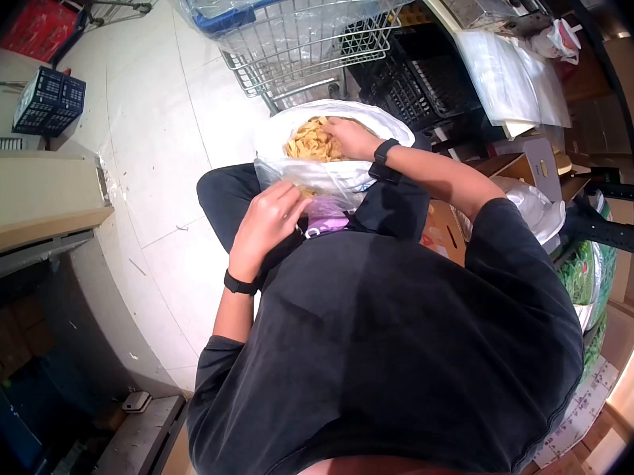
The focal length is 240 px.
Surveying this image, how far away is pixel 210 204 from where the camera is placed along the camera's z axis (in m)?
0.590

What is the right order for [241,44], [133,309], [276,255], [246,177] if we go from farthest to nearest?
[133,309], [246,177], [276,255], [241,44]

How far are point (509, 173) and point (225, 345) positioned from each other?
42.30 inches

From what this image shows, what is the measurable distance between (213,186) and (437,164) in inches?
20.19

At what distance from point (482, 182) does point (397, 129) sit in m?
0.315

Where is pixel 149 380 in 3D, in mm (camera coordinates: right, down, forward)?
(-1212, 1037, 1226)

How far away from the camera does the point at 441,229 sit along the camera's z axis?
768 millimetres

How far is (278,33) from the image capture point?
0.303 metres

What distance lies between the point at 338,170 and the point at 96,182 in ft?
4.654

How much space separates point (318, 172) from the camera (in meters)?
0.525

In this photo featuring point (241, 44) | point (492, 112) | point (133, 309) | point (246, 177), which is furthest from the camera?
point (133, 309)

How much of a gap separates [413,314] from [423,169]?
248 mm

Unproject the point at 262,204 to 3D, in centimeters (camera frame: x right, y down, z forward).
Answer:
(-7.9, -4.8, 34.8)

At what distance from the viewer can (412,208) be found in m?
0.562

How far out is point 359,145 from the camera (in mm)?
470

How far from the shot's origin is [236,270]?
380mm

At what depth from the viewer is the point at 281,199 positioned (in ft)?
1.149

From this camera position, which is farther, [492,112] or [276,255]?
[276,255]

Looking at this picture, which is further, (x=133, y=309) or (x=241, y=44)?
(x=133, y=309)

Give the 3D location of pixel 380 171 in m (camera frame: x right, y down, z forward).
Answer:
(0.132, -0.137, 0.480)

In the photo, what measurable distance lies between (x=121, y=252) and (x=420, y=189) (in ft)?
4.913

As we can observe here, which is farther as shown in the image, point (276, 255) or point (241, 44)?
point (276, 255)

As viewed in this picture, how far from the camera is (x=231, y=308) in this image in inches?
15.29
